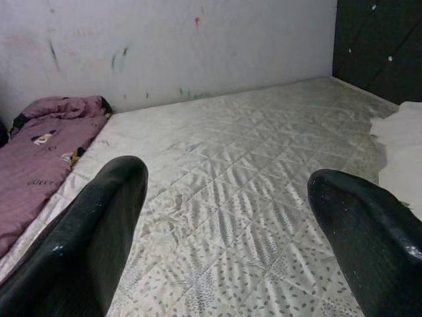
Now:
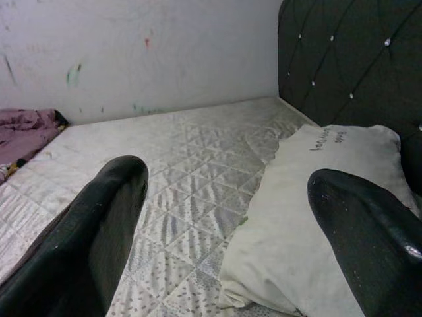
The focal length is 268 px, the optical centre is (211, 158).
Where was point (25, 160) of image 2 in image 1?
[84, 149]
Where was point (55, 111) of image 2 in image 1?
[101, 98]
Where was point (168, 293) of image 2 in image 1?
[321, 288]
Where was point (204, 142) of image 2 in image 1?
[273, 125]
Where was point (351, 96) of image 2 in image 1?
out of view
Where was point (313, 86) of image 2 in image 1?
[390, 61]
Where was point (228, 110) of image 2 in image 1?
[283, 92]
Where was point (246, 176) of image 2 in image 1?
[341, 159]
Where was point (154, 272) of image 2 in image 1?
[292, 265]
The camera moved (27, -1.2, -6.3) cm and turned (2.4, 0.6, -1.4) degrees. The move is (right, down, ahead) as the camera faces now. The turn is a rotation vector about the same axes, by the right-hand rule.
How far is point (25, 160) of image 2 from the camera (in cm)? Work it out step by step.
In image 1: (84, 149)
Lens distortion: small
With the camera's turn undone = (84, 149) rotated by (-2.4, -0.6, 1.4) degrees = (81, 157)
Shift in x = 81 − 25 = 56 px
Pixels from centre = 81 − 211 = -130 px
Depth = (focal length × move right − pixels from centre × move ahead) / shift = (268 × 27 − (-130) × (-6.3)) / 56 = (7236 − 819) / 56 = 6417 / 56 = 114.6 cm
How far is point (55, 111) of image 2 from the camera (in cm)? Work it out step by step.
In image 1: (101, 98)
Lens distortion: small
With the camera's turn undone = (101, 98) rotated by (-2.4, -0.6, 1.4) degrees = (100, 107)
Shift in x = 100 − 55 = 45 px
Pixels from centre = 100 − 211 = -111 px
Depth = (focal length × move right − pixels from centre × move ahead) / shift = (268 × 27 − (-111) × (-6.3)) / 45 = (7236 − 699.3) / 45 = 6536.7 / 45 = 145.3 cm
